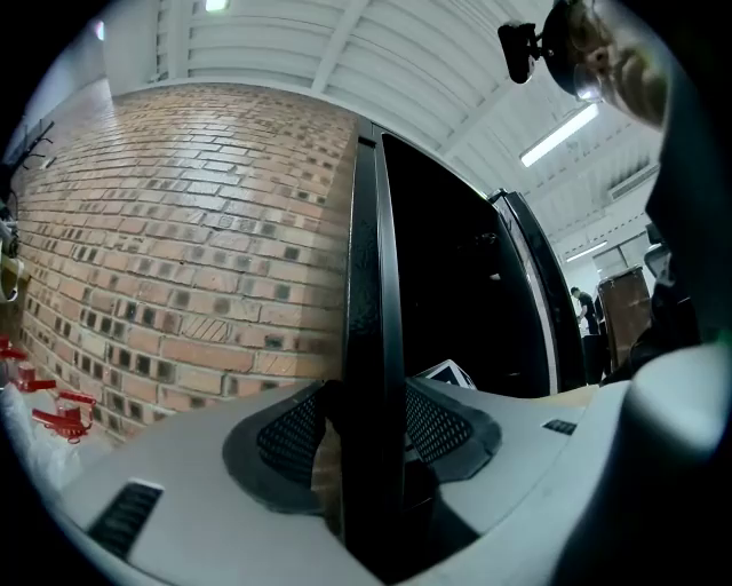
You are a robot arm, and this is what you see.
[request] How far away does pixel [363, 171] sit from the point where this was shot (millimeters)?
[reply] 137
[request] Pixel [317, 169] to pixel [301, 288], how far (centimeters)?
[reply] 51.0
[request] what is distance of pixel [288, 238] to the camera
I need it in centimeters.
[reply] 45.9
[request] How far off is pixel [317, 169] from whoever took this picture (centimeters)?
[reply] 59.9
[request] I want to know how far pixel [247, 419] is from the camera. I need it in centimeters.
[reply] 5.5
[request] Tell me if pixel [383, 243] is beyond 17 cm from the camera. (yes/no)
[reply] No
